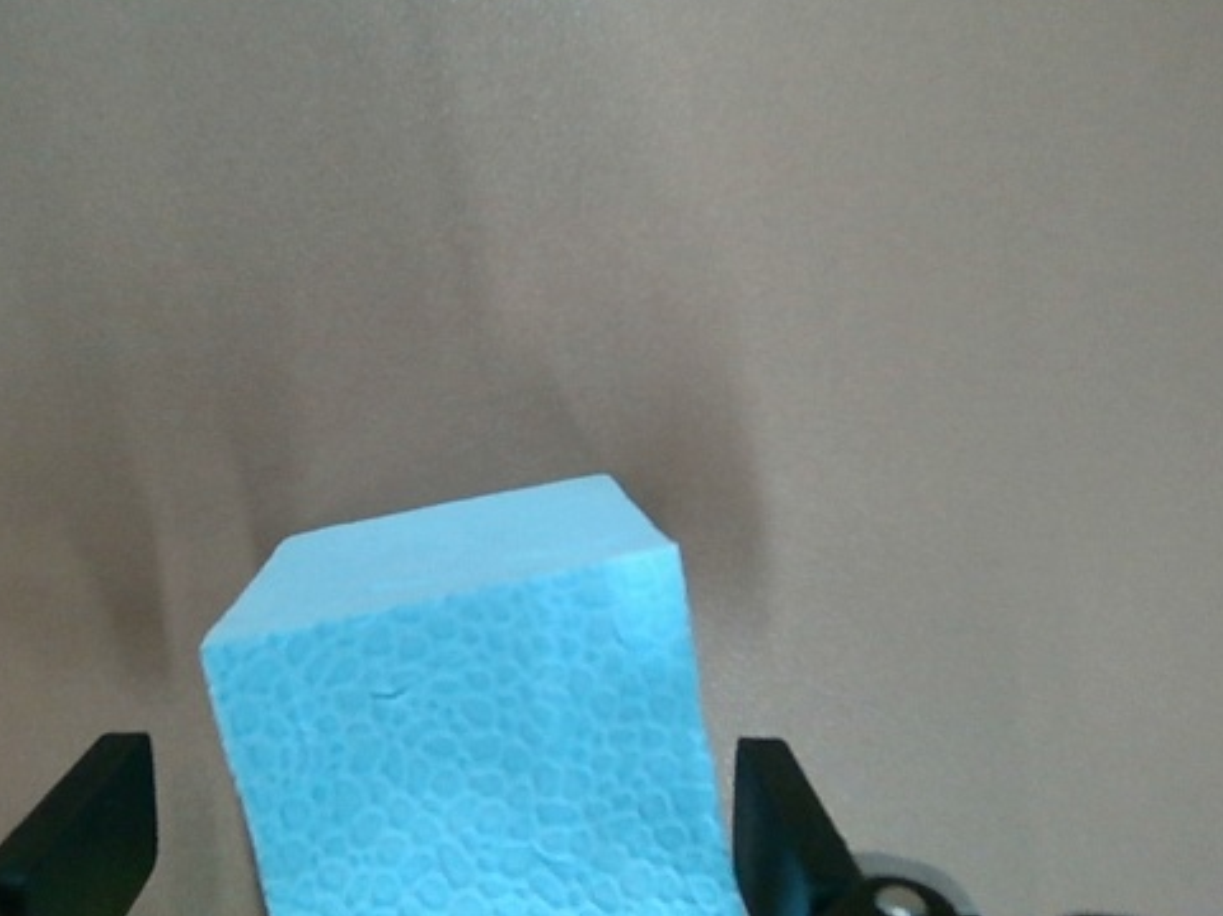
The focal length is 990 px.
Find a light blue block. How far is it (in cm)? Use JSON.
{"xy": [456, 695], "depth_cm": 11.3}
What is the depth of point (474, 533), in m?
0.147
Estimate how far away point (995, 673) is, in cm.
18.3
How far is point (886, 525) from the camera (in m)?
0.181
